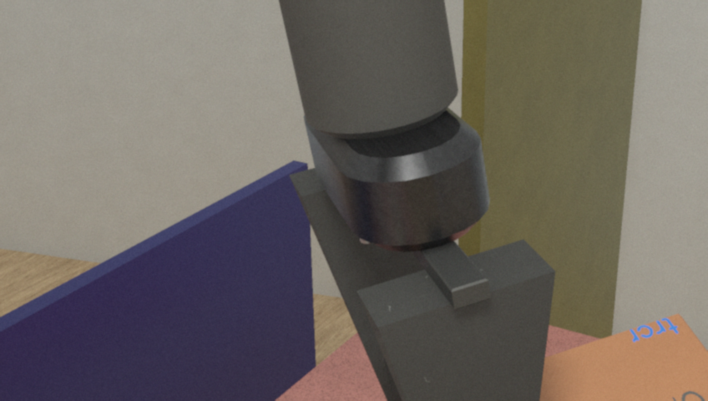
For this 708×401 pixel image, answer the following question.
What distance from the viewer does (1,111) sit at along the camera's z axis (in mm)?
2985

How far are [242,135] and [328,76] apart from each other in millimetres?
2510

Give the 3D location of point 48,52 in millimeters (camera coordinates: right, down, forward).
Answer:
(-862, -418, 2852)

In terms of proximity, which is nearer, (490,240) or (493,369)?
(493,369)

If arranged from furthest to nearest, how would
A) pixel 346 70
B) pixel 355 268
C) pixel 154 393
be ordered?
pixel 154 393, pixel 355 268, pixel 346 70

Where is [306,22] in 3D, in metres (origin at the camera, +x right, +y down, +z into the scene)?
(-0.012, -0.045, 0.259)

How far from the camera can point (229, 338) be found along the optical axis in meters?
1.11

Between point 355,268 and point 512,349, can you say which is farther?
point 355,268

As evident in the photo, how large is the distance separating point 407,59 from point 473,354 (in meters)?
0.08

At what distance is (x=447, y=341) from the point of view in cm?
25.8

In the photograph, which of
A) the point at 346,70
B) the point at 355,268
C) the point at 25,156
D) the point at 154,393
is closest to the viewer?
the point at 346,70

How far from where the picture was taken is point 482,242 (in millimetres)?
1407

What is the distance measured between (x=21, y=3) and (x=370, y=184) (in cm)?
278.1

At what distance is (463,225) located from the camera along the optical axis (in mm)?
262

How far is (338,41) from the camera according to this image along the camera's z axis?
10.09 inches

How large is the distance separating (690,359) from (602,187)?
1.54 m

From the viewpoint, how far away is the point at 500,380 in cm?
27.1

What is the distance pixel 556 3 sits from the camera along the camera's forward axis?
1.47 metres

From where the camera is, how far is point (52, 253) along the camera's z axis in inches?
123.18

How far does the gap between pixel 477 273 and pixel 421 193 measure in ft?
0.08

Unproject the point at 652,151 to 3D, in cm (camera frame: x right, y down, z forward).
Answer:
(70.9, -11.6, 240.4)

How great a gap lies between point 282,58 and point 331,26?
239.8 centimetres
